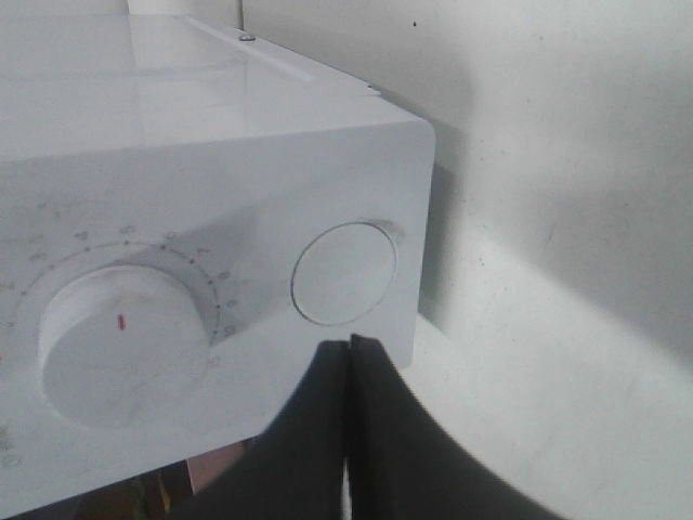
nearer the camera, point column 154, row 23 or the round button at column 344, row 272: The round button at column 344, row 272.
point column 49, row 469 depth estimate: 153 millimeters.
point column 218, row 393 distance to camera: 168 millimeters.
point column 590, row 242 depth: 137 millimeters.
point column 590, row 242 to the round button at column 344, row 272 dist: 70 millimeters.
